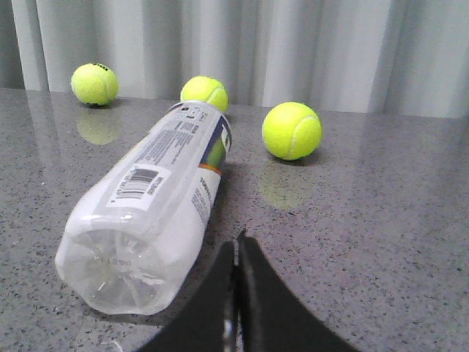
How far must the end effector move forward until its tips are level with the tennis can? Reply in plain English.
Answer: Around 6.6 centimeters to go.
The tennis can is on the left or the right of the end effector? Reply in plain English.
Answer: Pretty sure it's left.
